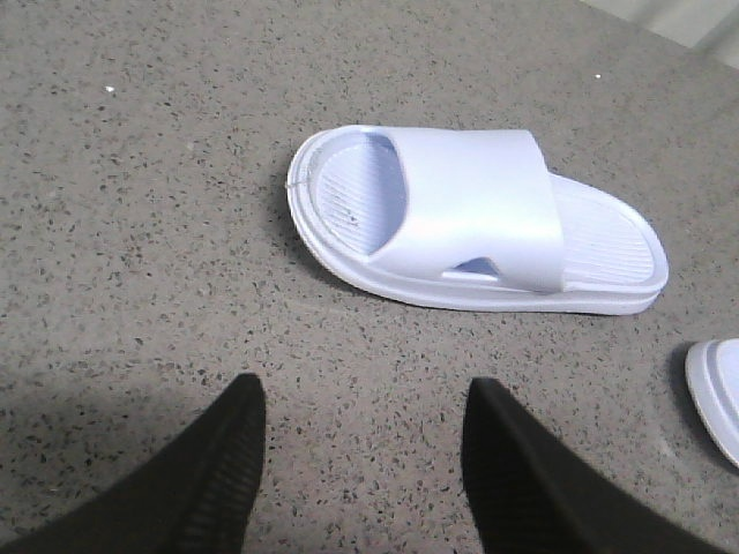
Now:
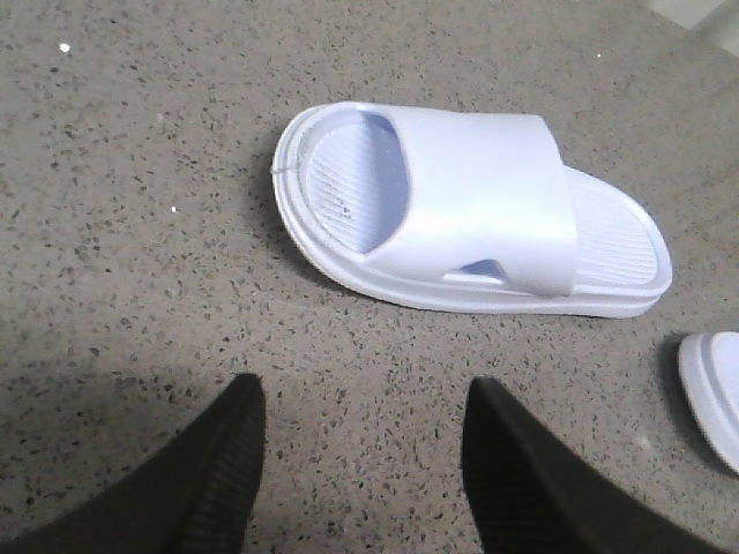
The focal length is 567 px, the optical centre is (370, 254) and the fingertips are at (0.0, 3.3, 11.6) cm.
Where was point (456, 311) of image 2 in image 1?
[459, 308]
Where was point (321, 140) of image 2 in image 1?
[330, 158]
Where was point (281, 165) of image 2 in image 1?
[293, 180]
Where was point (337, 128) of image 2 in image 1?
[344, 148]
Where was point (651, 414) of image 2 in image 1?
[655, 405]
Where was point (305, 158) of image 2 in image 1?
[315, 174]
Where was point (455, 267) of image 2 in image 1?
[452, 265]
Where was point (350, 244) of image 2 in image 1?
[357, 247]
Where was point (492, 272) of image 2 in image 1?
[487, 270]
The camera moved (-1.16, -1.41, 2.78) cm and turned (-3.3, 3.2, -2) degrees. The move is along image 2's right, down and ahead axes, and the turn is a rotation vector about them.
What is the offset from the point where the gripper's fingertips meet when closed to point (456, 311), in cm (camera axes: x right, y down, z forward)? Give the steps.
Match in image 1: (459, 308)
Lens distortion: small
Without the rotation = (459, 308) rotated by (3.3, -3.2, 2) degrees = (425, 277)
Parallax in y = 277 − 311 = -34 px
Pixels from centre = 277 − 254 = 23 px
Depth = (focal length × move down − pixels from centre × move ahead) ÷ parallax = (567 × (-1.41) − 23 × 2.78) ÷ (-34) = (-799.47 − 63.94) ÷ (-34) = -863.41 ÷ (-34) = 25.4 cm
Right of the camera = (x − centre x) × depth ÷ focal length = (456 − 370) × 25.4 ÷ 567 = 3.9 cm
Down from the camera = (y − centre y) × depth ÷ focal length = (311 − 254) × 25.4 ÷ 567 = 2.6 cm
Offset = (right, down, depth) − fingertips = (3.9, 2.6, 25.4) − (0.0, 3.3, 11.6) = (3.9, -0.7, 13.8) cm
Between the fingers? no
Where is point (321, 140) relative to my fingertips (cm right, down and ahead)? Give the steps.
Match in image 1: (330, 158)
Lens distortion: small
Without the rotation = (330, 158) rotated by (3.3, -3.2, 2) degrees = (301, 121)
Parallax in x = 301 − 321 = -20 px
Pixels from centre = 301 − 370 = -69 px
Depth = (focal length × move right − pixels from centre × move ahead) ÷ parallax = (567 × (-1.16) − (-69) × 2.78) ÷ (-20) = (-657.72 − (-191.82)) ÷ (-20) = -465.9 ÷ (-20) = 23.3 cm
Right of the camera = (x − centre x) × depth ÷ focal length = (321 − 370) × 23.3 ÷ 567 = -2.0 cm
Down from the camera = (y − centre y) × depth ÷ focal length = (140 − 254) × 23.3 ÷ 567 = -4.7 cm
Offset = (right, down, depth) − fingertips = (-2.0, -4.7, 23.3) − (0.0, 3.3, 11.6) = (-2.0, -8.0, 11.7) cm
Between the fingers? no
